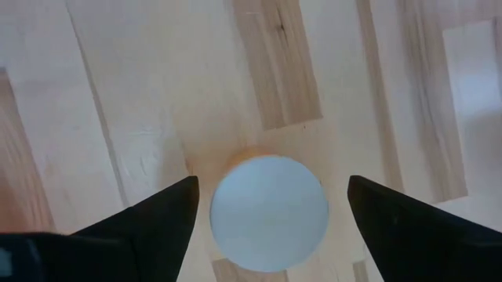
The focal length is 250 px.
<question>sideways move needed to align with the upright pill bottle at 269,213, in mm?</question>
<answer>4mm to the left.</answer>
